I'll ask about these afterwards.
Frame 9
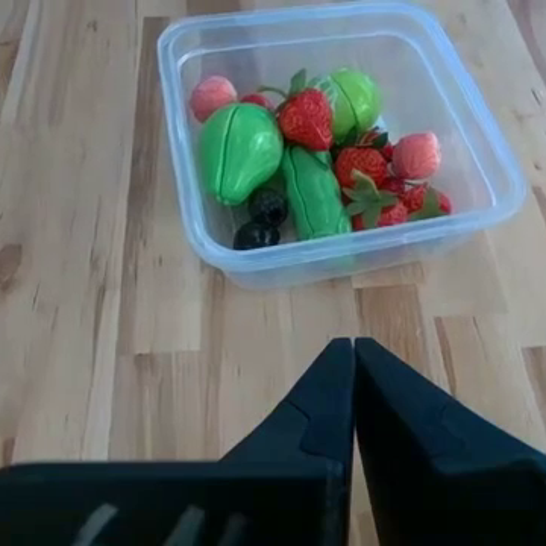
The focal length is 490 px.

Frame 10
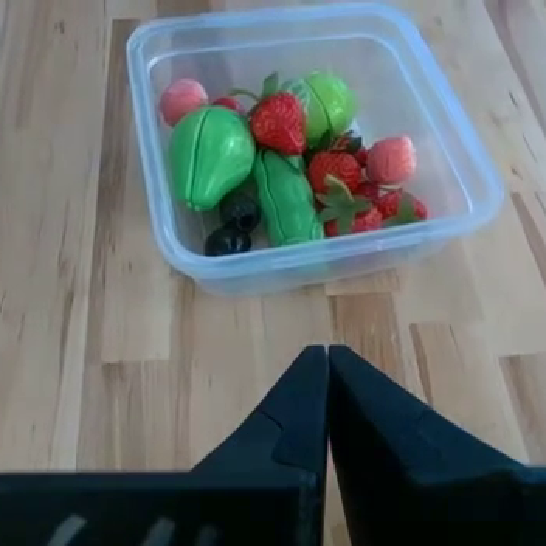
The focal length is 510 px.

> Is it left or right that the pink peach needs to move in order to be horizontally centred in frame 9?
left
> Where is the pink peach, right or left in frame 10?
right
